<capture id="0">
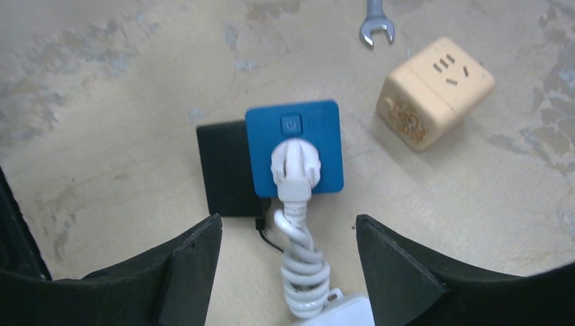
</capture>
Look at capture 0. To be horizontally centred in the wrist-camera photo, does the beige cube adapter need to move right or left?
left
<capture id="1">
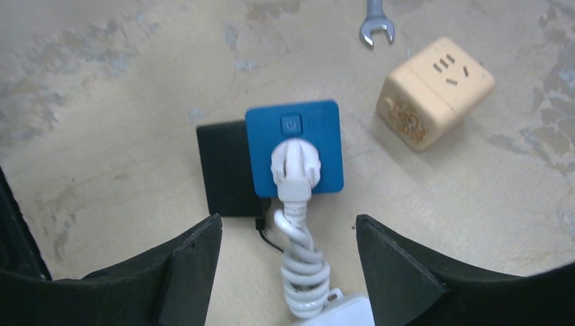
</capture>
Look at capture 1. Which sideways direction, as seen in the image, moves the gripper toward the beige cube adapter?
right
